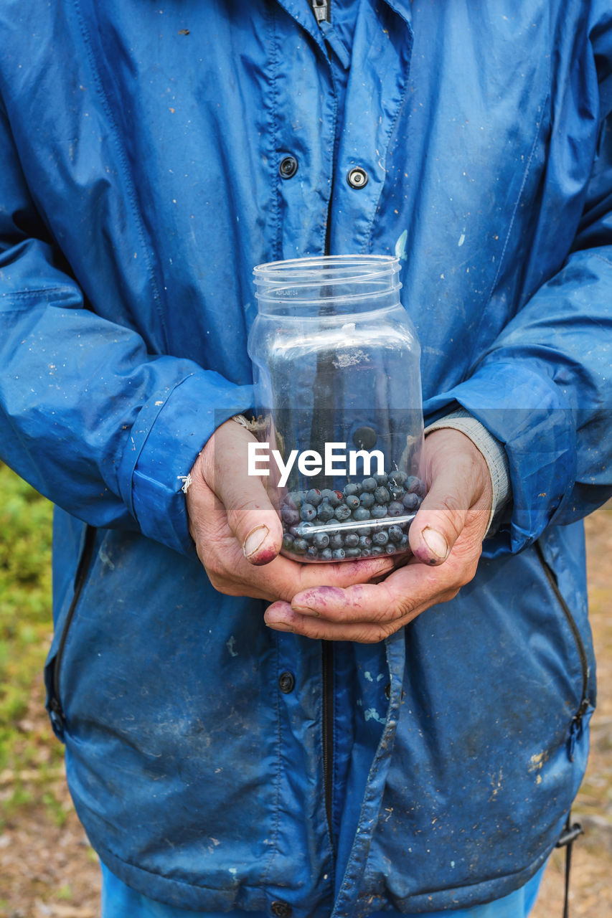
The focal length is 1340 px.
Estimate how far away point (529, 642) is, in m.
0.796
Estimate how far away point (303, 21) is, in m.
0.737
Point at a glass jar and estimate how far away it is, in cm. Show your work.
Pixel: (336, 404)
Endpoints: (326, 258), (347, 558)
Size in the image = sqrt((347 - 326)^2 + (558 - 258)^2) = 301 px
True size: about 16.5 cm
Depth = focal length * true size / size in the image = 1340 * 16.5 / 301 = 73.5 cm
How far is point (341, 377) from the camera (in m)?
0.735
